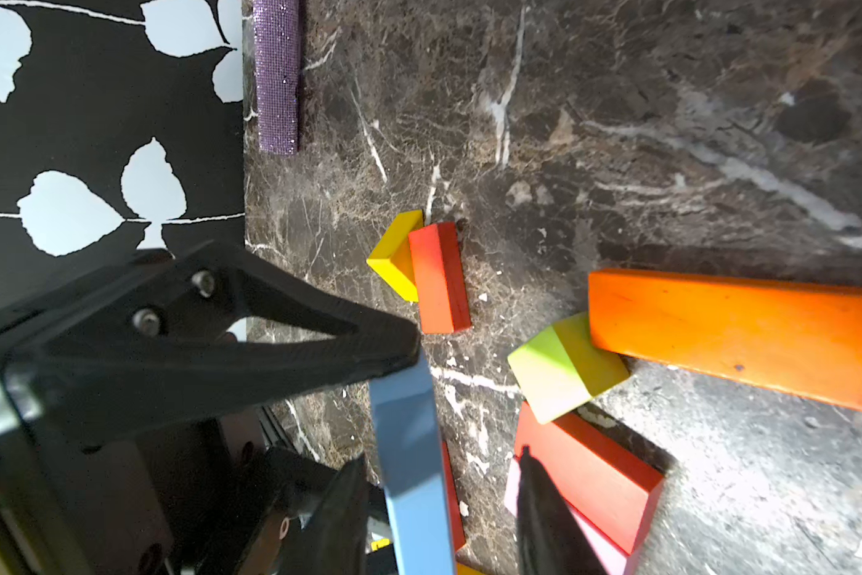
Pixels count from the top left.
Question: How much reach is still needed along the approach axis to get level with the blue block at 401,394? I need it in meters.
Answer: 0.008 m

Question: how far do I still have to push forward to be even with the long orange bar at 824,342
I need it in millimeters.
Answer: 28 mm

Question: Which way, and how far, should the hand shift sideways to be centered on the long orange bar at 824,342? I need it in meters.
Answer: right by 0.106 m

